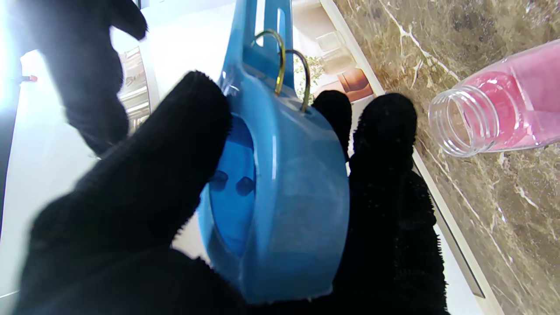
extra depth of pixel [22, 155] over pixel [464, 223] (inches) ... 14.8
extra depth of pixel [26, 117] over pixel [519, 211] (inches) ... 22.2
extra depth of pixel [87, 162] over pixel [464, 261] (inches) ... 10.4
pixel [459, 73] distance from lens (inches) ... 12.2
